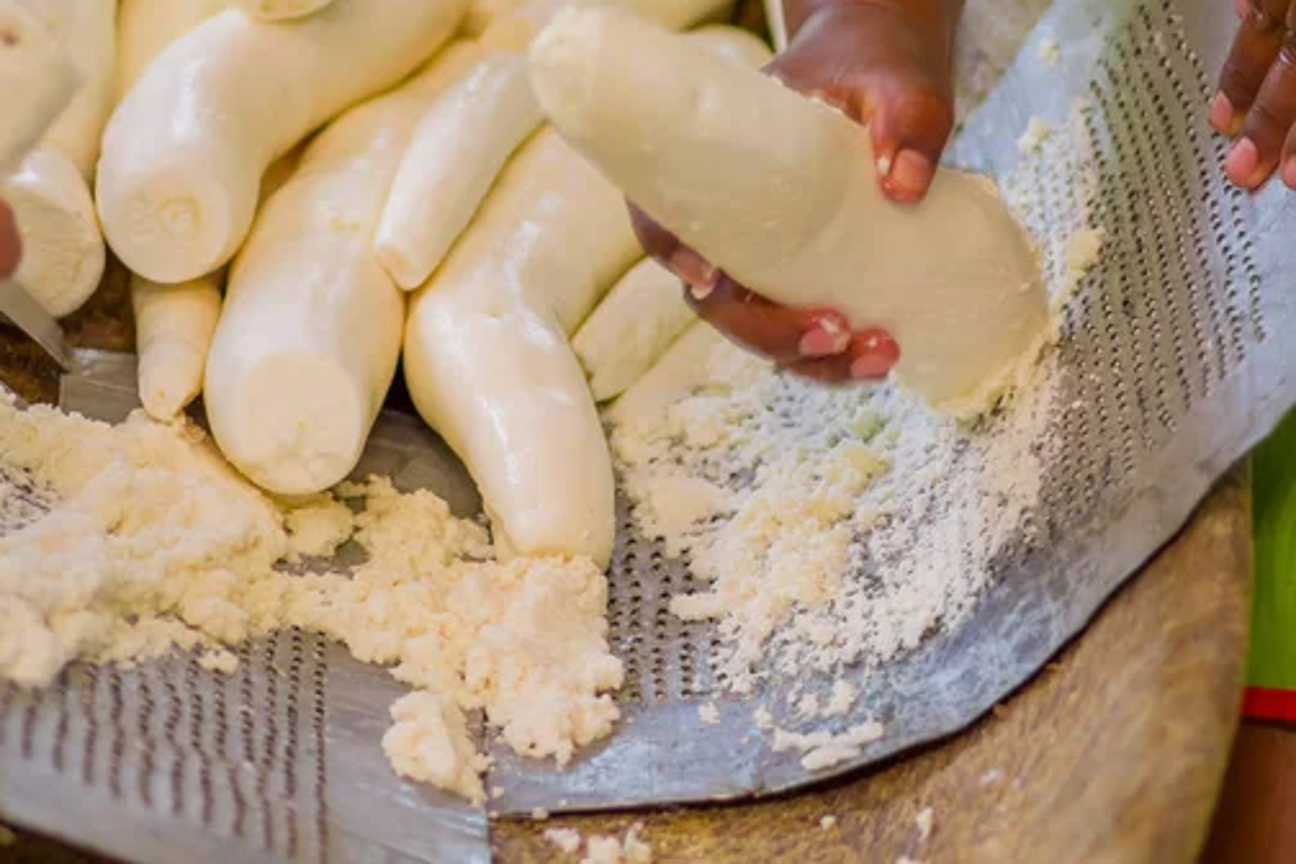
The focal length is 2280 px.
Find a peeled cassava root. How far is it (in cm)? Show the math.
Pixel: (795, 201)
Edge pixels: (538, 42), (1037, 345)
Size in pixels = √((1037 − 538)² + (345 − 42)²) = 584 px
Real size ≈ 17.0 cm
Distance from the camera = focal length × real size / size in pixels = 2280 × 17.0 / 584 = 66.4 cm
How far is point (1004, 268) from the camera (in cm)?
71.4
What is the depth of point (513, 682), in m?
0.71
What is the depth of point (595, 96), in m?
0.62
